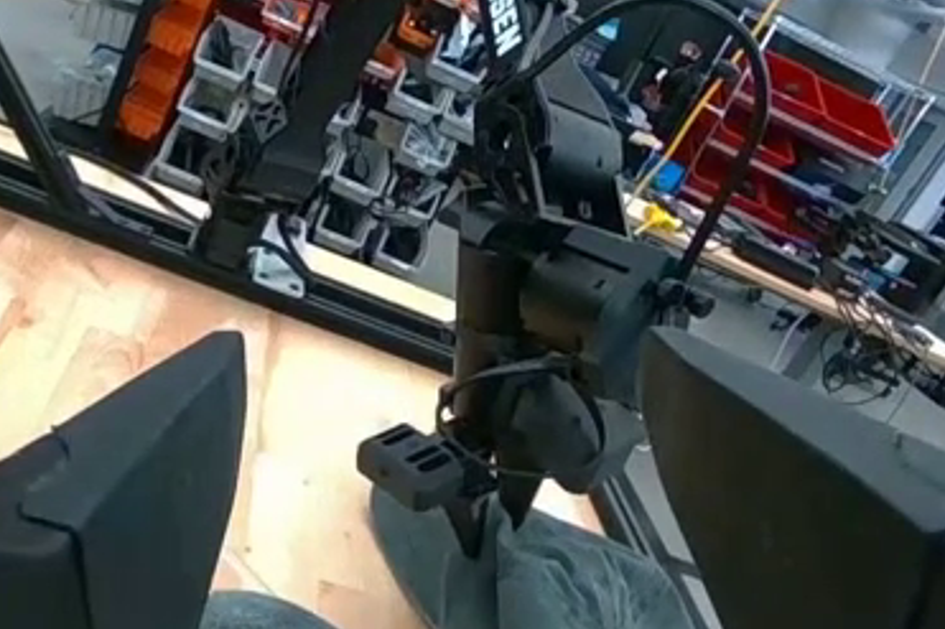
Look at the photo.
Q: Can you confirm the cloth at [561, 602] lies to the right of the end effector? (yes/no)
A: Yes
Q: How far is it, along the gripper's heading, from the fingertips to the cloth at [561, 602] in mm?
A: 263 mm
Q: by how far is the cloth at [561, 602] above or below the gripper axis in the wrist cam image
In mm, please.
A: 309 mm down
